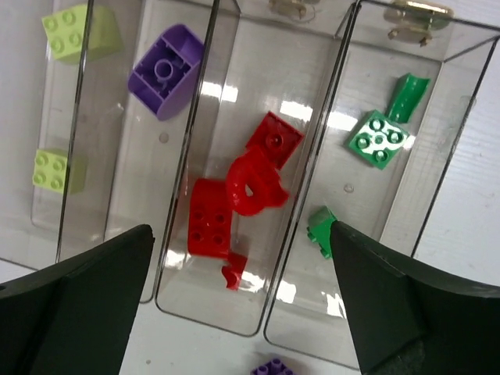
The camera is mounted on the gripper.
1. If a laser dot intended for the yellow-green lego at (65, 26) fell on the small red lego at (211, 214), would the dot be off to the right or left of where it should be?
right
2. If a pointer landed on the yellow-green lego at (65, 26) when it was meant for the thin red lego at (252, 172), which direction would correct it, right or left?
right
3. If this photo were rotated 180 degrees, which would then sit nearer the bottom edge, the yellow-green lego at (65, 26) or the thin red lego at (252, 172)?
the yellow-green lego
